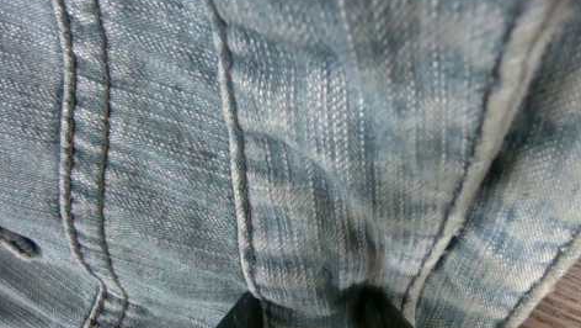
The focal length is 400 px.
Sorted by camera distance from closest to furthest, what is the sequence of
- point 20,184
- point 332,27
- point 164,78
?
point 332,27 < point 164,78 < point 20,184

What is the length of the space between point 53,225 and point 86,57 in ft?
0.175

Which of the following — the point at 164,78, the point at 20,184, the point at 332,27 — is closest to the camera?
the point at 332,27

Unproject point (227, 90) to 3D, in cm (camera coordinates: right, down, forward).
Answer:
(-1.4, -1.7, 9.2)

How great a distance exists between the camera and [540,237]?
0.279ft

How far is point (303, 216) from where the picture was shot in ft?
0.325

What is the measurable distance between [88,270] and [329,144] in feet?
0.310

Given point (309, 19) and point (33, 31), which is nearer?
point (309, 19)

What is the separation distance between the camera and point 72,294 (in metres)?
0.149

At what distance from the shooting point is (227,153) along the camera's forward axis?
100mm

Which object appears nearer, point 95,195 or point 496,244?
point 496,244

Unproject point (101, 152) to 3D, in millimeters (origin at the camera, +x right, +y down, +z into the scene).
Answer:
(-50, -3, 110)

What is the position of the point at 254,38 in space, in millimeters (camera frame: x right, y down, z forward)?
(-7, -26, 84)

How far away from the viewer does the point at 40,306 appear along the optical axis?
0.150 meters

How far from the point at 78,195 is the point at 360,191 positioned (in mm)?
80

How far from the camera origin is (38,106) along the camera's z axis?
11.1 cm

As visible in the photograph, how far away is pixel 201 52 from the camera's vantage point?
90 mm

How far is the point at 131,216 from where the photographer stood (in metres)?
0.116

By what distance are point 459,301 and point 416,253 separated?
0.017 meters

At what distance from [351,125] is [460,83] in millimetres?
23

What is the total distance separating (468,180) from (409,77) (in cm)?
2.6

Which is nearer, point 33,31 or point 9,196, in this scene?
point 33,31

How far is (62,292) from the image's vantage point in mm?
149
